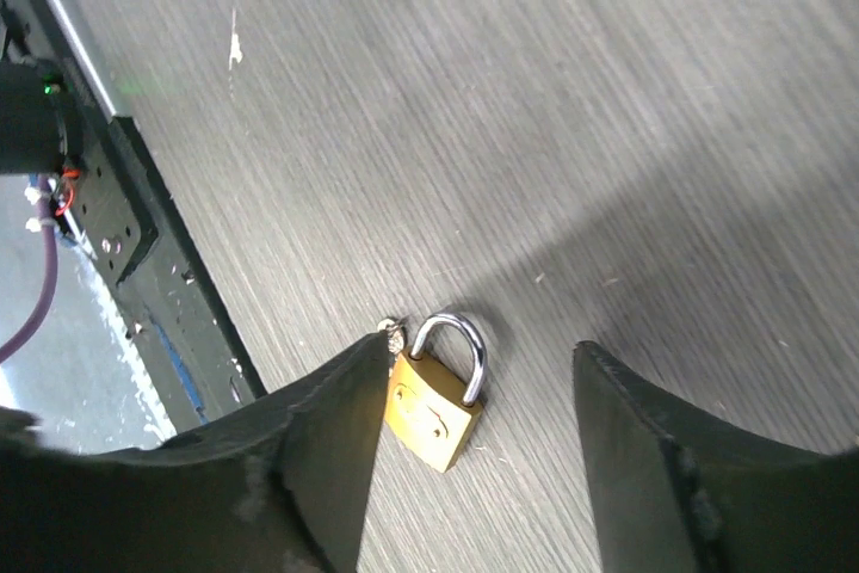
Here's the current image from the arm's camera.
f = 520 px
- how far forward must the claw go to be level with the steel shackle at (443,319)
- 2.3 cm
- Checking alignment with the small brass padlock at (432,408): does the arm go left or right?
- left
- Operator check: the steel shackle at (443,319) left or right of TCP?
- left
- Along the viewing direction, how far away is the small brass padlock at (432,408)?
- 18.2 cm
